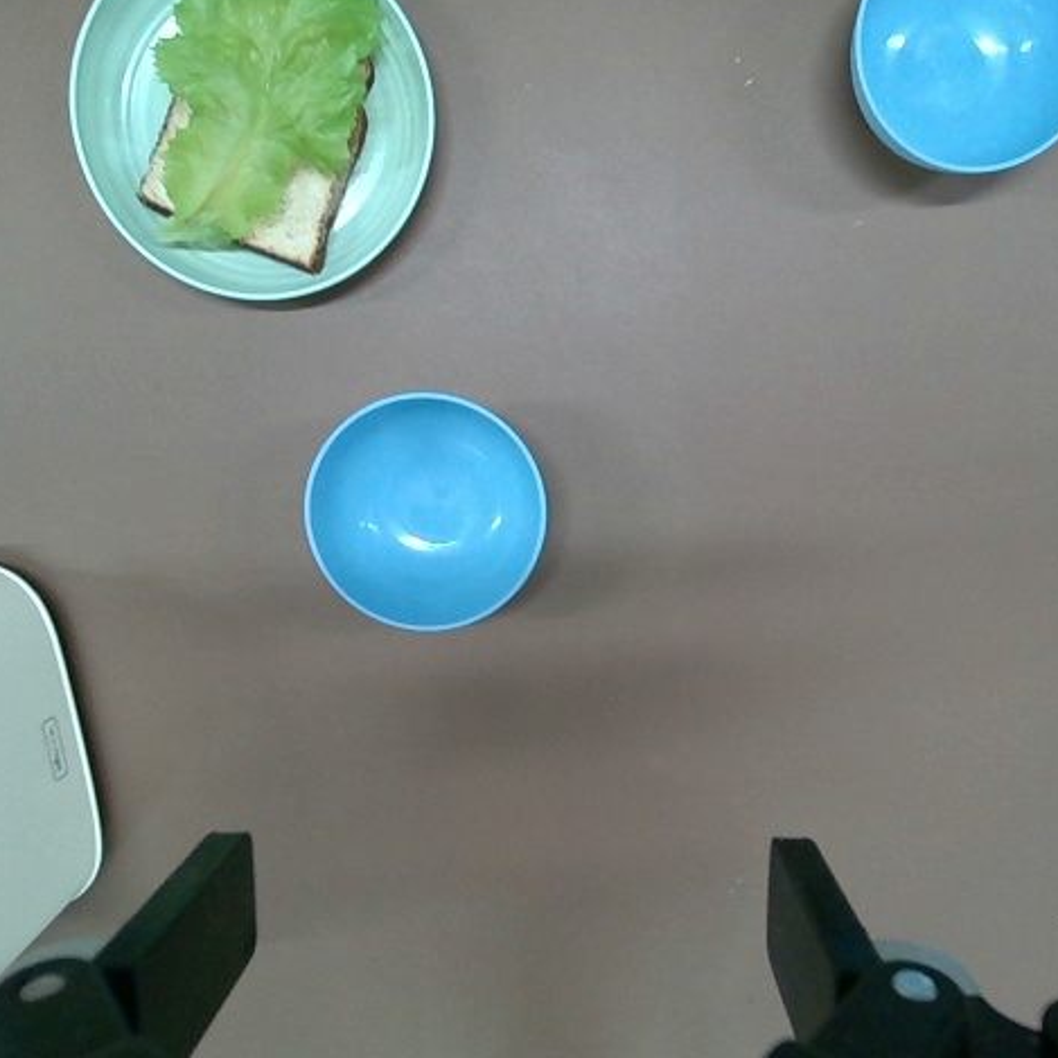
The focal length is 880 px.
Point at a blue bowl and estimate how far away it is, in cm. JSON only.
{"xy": [425, 510], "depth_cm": 52.5}
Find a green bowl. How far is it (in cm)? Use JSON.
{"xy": [120, 98], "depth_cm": 48.8}
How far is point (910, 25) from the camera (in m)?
0.491
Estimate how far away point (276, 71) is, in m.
0.464
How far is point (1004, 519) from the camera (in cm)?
54.6
